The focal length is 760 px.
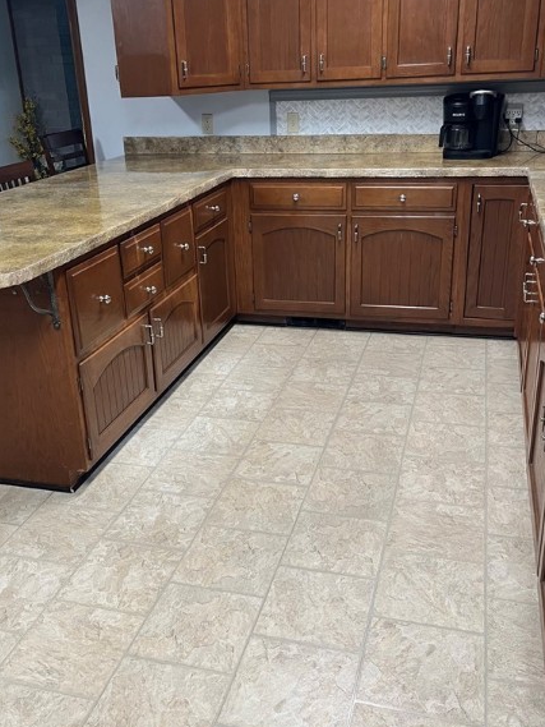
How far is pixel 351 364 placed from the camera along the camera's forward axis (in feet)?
11.9

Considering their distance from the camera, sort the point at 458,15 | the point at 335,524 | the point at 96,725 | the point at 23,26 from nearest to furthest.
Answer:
the point at 96,725, the point at 335,524, the point at 458,15, the point at 23,26

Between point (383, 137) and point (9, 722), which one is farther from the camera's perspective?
point (383, 137)

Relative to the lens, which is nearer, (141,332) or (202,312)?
(141,332)

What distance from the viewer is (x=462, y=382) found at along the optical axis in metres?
3.38

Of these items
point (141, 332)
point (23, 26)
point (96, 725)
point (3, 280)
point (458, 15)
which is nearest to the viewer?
point (96, 725)

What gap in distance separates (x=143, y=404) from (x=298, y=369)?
2.73 feet

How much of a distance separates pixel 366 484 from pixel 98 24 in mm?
3010

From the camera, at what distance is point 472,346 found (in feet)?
12.5

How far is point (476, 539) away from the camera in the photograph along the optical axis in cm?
232

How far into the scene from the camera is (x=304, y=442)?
9.56ft

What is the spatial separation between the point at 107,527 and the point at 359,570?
0.81 metres

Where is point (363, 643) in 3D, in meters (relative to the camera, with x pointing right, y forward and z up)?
(0.23, 1.93, -0.71)

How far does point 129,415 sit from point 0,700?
132 centimetres

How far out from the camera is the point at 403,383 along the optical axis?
3.39 meters

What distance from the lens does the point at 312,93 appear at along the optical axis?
4147 mm

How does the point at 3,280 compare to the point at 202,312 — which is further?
the point at 202,312

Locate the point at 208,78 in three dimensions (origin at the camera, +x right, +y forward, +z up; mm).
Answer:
(-324, 3817, 1444)

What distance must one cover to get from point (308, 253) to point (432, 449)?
149 cm

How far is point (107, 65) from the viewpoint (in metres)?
4.19

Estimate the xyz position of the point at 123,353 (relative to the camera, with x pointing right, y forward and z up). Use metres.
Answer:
(-0.56, 2.84, 0.04)

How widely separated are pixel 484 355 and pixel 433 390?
0.51 m

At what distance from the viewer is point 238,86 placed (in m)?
3.92
